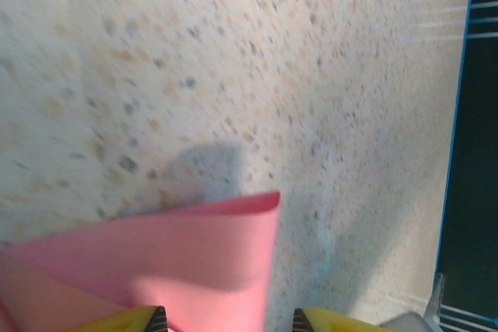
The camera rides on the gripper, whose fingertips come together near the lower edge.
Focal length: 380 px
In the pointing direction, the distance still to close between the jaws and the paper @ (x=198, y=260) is 21 mm.
